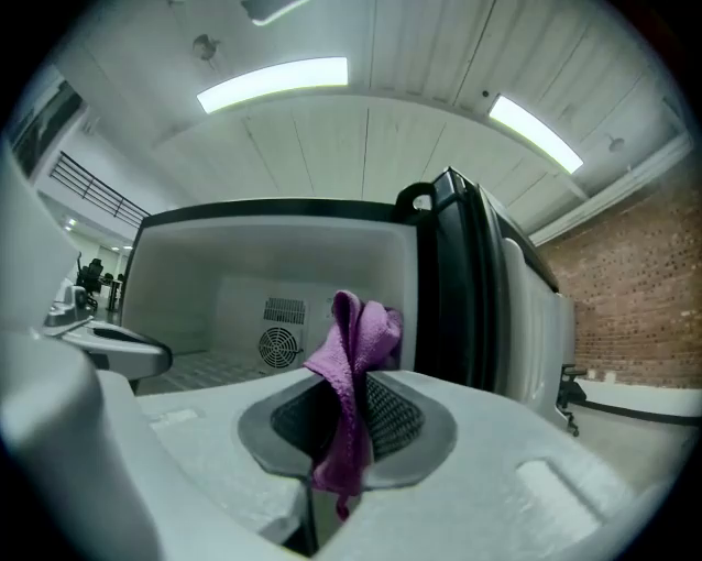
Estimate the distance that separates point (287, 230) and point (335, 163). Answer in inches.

82.4 in

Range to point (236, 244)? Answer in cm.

18.1 cm

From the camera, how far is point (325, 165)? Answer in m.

1.784 m

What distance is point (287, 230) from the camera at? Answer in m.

0.147 m

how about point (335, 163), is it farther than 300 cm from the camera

No

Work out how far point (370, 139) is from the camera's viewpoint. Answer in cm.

139.3 cm

